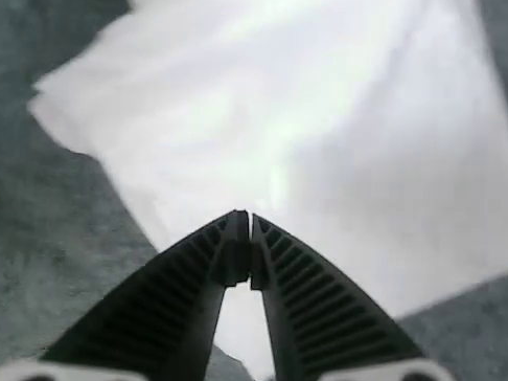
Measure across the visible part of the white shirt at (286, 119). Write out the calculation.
True span ≈ 16.0 cm
Edges: (109, 178), (489, 52)
Apparent span = sqrt((489 - 109)^2 + (178 - 52)^2) = 400 px
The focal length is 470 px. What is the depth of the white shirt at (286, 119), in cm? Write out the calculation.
Distance = focal length * true span / apparent span = 470 * 16.0 / 400 = 18.8 cm
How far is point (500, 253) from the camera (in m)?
0.22
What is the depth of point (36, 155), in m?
0.19
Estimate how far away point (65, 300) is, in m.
0.22
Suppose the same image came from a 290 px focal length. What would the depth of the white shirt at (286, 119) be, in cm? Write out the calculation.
Distance = focal length * true span / apparent span = 290 * 16.0 / 400 = 11.6 cm
